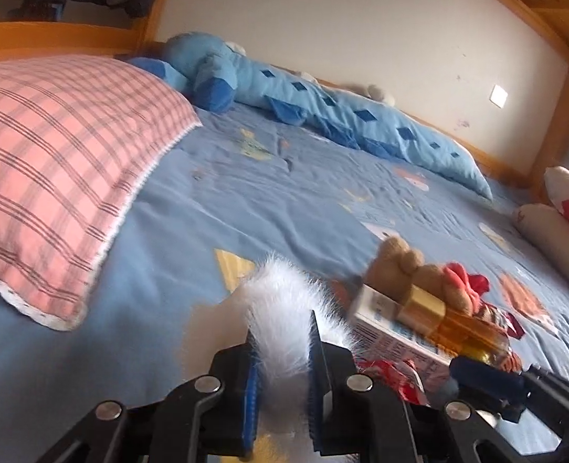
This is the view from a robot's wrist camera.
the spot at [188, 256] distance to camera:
0.29 meters
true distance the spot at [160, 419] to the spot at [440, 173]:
1.32 meters
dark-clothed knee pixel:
not in this picture
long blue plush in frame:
1
